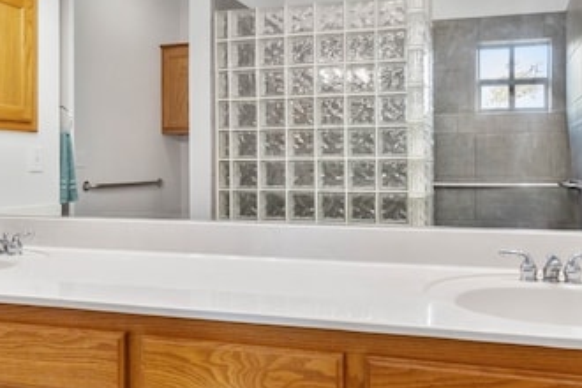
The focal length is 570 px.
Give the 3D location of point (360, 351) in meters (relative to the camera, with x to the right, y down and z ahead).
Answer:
(0.13, 0.28, 1.01)

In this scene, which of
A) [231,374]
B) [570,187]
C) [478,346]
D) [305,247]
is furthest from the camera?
[305,247]

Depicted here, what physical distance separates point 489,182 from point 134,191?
112cm

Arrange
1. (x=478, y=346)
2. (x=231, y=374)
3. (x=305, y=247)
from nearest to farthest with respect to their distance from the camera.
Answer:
(x=478, y=346), (x=231, y=374), (x=305, y=247)

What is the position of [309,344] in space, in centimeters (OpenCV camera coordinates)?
(4, 27, 105)

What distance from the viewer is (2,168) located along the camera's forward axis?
219 cm

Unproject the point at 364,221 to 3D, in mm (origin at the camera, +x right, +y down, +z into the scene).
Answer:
(214, 78, 1636)

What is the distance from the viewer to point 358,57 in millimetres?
1616

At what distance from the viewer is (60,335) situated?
125 centimetres

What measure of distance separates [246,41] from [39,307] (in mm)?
927

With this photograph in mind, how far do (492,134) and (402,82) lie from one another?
29 cm

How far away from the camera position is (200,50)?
5.89 feet

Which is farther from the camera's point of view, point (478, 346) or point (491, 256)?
point (491, 256)

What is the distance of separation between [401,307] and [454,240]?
48cm

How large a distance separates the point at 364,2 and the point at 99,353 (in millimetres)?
1111

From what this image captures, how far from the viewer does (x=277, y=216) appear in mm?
1739

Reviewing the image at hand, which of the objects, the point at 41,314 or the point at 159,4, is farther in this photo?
the point at 159,4

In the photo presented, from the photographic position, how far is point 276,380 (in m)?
1.07

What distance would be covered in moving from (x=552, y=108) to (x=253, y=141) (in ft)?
2.81

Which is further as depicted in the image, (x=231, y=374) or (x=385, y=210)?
(x=385, y=210)

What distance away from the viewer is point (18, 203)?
2148 millimetres

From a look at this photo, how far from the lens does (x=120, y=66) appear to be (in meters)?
1.95

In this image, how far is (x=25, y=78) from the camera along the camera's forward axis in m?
2.15
